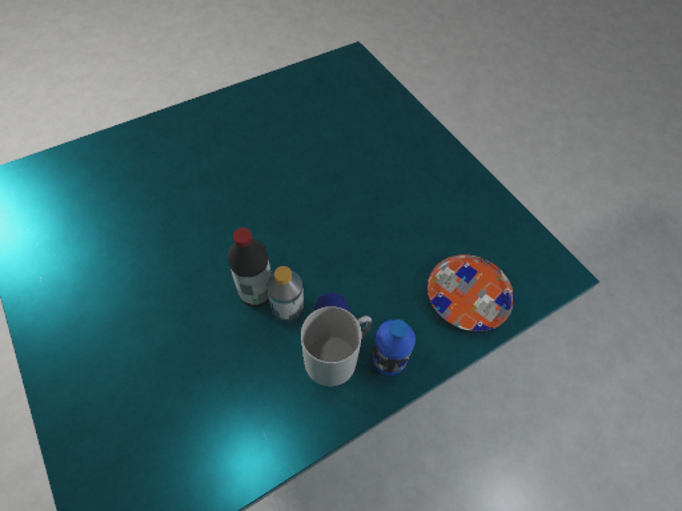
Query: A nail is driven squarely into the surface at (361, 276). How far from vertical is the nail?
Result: 0 deg
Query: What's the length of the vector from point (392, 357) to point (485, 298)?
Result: 27.5 cm
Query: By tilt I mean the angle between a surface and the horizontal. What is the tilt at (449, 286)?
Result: 0 deg
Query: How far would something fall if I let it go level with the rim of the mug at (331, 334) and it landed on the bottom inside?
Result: 12.5 cm
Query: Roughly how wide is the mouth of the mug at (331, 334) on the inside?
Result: 9.6 cm
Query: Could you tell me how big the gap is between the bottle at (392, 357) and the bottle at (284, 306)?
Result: 15.4 cm
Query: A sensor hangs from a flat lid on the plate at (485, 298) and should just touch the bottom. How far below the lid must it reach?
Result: 1.2 cm
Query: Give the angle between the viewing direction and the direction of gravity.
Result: 32 deg
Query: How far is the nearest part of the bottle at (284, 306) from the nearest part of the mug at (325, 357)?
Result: 5.7 cm
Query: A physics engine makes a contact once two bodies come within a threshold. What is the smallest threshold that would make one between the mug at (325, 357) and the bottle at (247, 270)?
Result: 12.2 cm
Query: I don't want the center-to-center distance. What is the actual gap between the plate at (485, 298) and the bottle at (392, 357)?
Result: 9.7 cm
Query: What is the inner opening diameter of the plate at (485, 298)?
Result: 16.8 cm
